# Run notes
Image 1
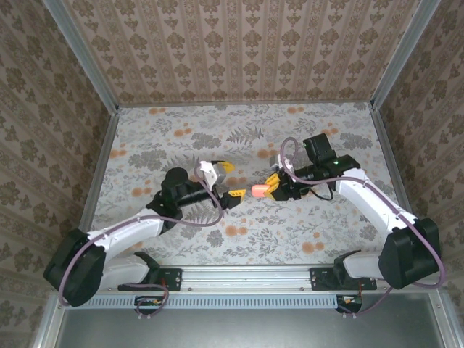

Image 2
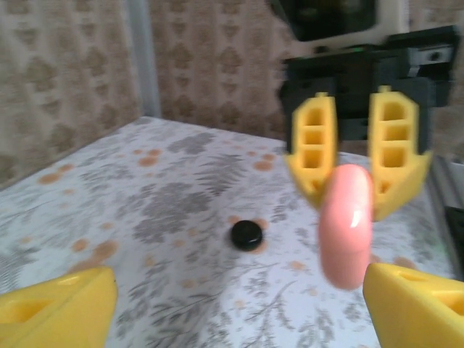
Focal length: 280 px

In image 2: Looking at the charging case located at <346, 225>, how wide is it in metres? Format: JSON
{"estimate_m": 0.021}
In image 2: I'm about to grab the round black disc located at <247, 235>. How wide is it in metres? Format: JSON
{"estimate_m": 0.046}
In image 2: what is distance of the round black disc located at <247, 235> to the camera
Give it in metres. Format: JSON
{"estimate_m": 0.386}
